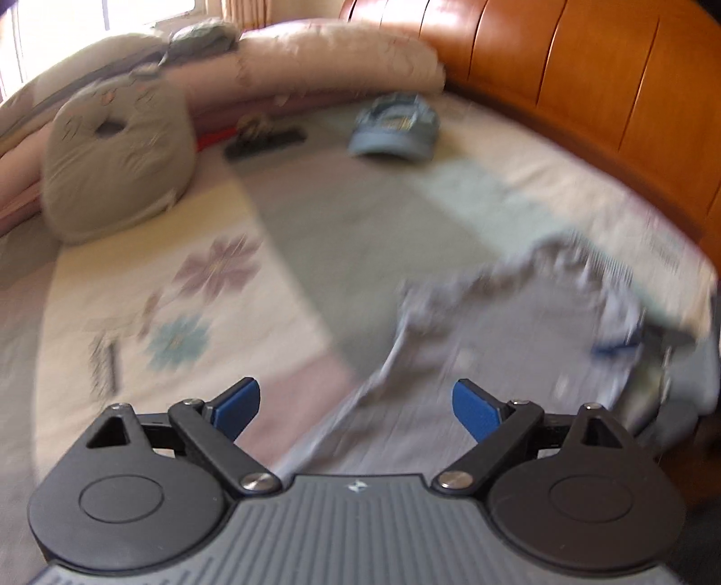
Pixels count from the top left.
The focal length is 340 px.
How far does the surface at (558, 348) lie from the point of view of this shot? 29.7 centimetres.
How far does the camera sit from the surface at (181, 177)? 47.0 centimetres.
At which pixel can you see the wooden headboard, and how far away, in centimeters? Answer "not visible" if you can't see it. (586, 77), 51.8 centimetres
